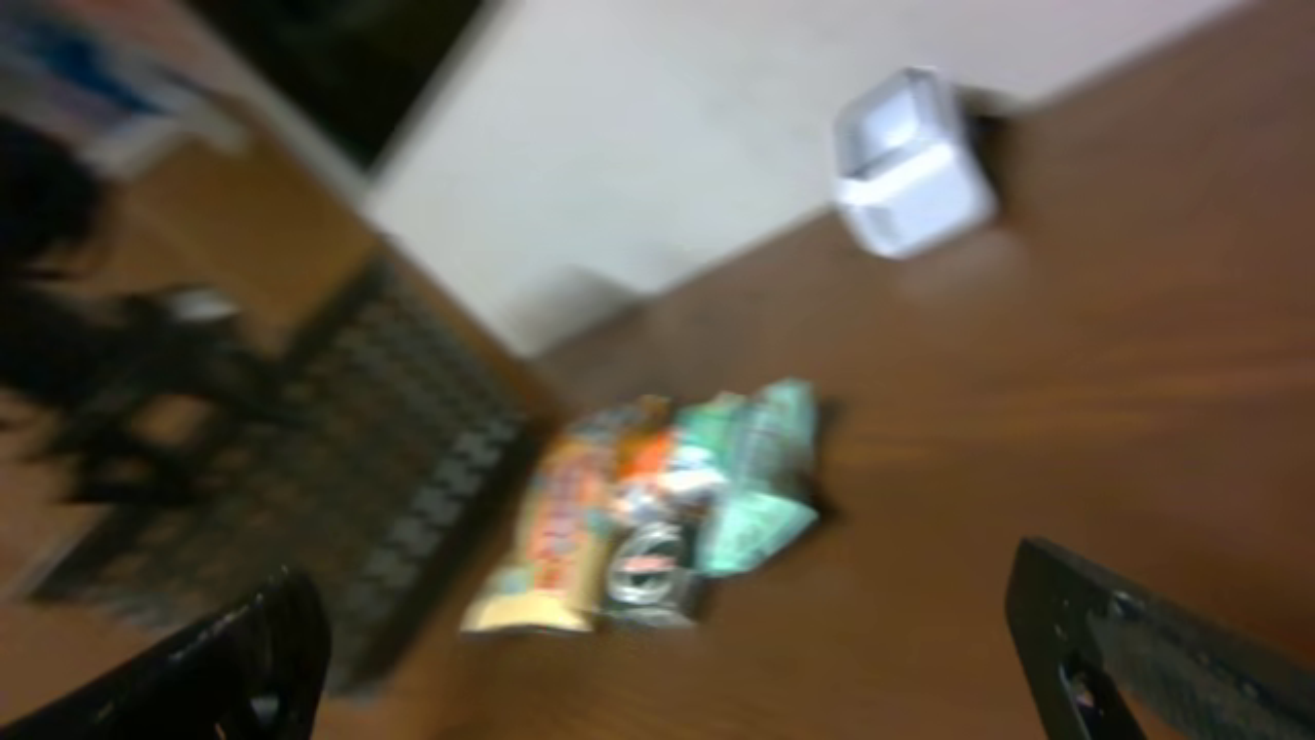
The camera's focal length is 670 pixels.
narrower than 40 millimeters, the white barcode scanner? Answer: no
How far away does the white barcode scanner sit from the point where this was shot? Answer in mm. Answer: 451 millimeters
